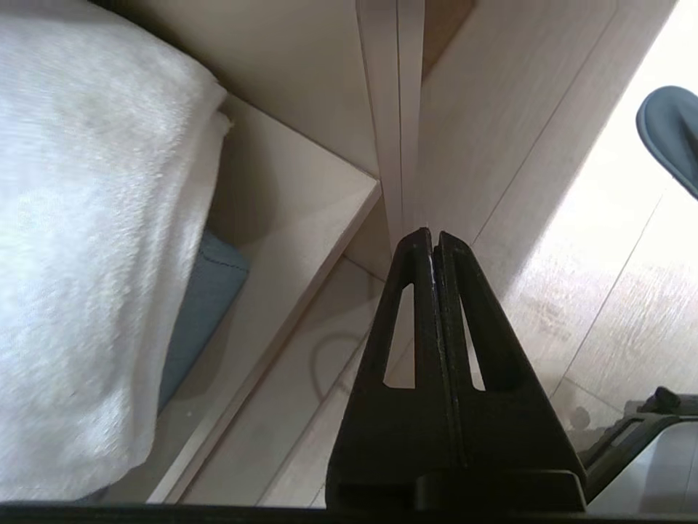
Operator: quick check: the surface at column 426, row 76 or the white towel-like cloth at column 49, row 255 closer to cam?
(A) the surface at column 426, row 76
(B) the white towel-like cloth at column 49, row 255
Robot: (B)
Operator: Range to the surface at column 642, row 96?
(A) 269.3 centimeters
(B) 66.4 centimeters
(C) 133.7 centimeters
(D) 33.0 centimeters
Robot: (B)
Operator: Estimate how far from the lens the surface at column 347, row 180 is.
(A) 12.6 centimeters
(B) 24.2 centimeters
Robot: (B)
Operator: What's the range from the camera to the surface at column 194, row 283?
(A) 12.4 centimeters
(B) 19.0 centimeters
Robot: (B)
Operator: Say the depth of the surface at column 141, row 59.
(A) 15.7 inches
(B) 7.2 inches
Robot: (B)
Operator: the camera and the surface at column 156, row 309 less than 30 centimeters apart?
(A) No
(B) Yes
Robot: (B)
